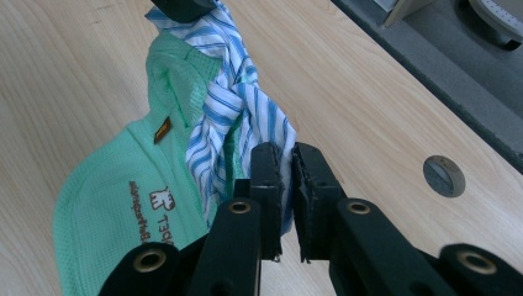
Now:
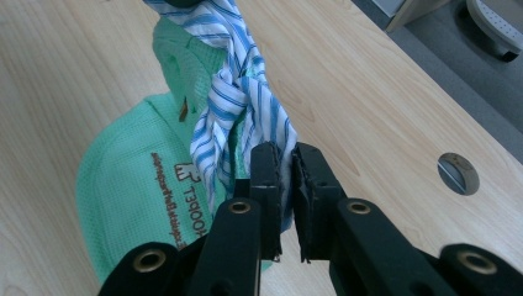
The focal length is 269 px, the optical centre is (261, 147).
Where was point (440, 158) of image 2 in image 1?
[427, 161]
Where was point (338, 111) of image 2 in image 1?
[323, 119]
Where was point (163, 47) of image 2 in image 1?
moved
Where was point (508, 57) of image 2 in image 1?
[511, 46]
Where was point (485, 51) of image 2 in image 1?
[487, 40]
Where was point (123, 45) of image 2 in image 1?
[112, 65]
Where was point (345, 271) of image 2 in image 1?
on the gripper
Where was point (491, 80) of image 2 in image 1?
[494, 70]
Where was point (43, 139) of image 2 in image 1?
[38, 162]
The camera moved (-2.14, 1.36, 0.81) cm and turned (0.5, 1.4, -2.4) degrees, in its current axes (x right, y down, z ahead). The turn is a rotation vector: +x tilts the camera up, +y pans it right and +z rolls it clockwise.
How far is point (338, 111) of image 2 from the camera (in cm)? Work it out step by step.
Same point in image 1: (323, 119)
Lens distortion: small
Corrected for the turn = (323, 119) rotated by (-0.5, -1.4, 2.4) degrees = (317, 124)
Disparity in x = 317 − 338 = -21 px
Pixels from centre = 317 − 261 = 56 px
Depth = (focal length × move right − pixels from centre × move ahead) / disparity = (269 × (-2.14) − 56 × 0.81) / (-21) = (-575.66 − 45.36) / (-21) = -621.02 / (-21) = 29.6 cm
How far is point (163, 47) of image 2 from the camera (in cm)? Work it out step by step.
Same point in image 1: it moved, so can't triangulate
Estimated depth ≈ 15.5 cm
